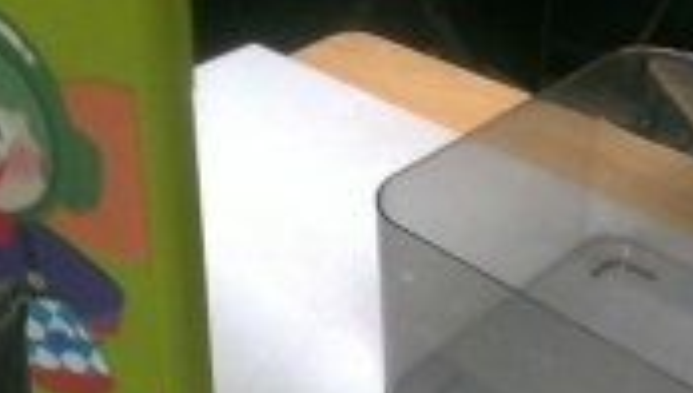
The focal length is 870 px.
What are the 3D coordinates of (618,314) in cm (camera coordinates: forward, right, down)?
(38.7, 11.9, 5.3)

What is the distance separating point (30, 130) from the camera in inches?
5.04

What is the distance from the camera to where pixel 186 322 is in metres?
0.140

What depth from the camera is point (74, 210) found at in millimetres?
132

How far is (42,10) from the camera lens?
0.119 m

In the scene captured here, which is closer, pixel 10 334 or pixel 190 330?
pixel 10 334

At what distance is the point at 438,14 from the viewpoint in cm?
173.6

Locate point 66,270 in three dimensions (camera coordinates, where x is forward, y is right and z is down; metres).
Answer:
(0.139, -0.046, 0.012)

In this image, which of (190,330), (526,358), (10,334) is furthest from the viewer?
(526,358)

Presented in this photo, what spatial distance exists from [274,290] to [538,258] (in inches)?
4.91

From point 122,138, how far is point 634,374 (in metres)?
0.165

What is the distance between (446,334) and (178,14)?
0.641 ft

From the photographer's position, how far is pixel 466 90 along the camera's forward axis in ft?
2.000

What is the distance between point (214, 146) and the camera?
1.737 ft

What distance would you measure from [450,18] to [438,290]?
5.147 feet

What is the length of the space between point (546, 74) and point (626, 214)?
1323mm

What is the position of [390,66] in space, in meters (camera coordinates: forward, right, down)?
(0.647, 0.031, -0.093)

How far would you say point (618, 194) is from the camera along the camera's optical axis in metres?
0.429

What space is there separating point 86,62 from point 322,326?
0.282 meters

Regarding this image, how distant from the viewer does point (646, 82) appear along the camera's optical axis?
38.9 centimetres

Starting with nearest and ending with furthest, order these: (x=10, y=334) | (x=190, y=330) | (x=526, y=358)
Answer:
1. (x=10, y=334)
2. (x=190, y=330)
3. (x=526, y=358)
